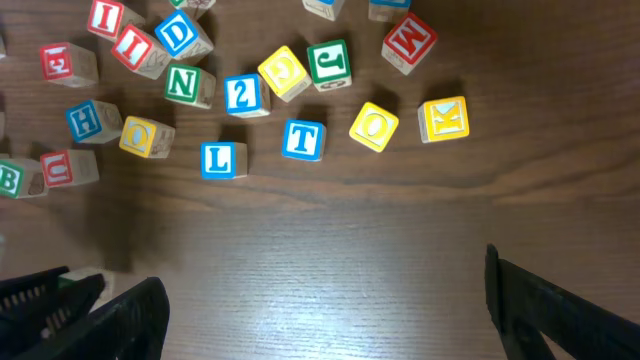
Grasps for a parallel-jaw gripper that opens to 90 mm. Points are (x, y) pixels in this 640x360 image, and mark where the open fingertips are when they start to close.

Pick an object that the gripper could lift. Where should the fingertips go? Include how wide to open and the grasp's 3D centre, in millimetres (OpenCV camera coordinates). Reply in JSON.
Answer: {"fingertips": [[406, 127], [472, 117]], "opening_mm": 53, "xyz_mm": [100, -46, 267]}

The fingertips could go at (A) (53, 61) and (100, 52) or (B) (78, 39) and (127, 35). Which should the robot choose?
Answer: A

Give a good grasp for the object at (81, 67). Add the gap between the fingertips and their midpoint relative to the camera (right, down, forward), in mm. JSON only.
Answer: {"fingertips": [[53, 85], [107, 62]], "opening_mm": 63, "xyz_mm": [-228, -101, 310]}

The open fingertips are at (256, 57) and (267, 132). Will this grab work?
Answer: Yes

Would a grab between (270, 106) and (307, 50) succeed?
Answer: No

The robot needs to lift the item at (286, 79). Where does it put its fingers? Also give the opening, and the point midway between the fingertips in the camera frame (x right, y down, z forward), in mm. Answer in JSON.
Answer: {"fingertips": [[295, 111], [302, 45]], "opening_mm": 57, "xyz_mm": [-15, -86, 281]}

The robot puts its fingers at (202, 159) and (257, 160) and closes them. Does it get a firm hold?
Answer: Yes

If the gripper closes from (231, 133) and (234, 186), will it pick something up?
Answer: Yes

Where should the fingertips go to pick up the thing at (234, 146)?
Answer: [[196, 180], [264, 138]]

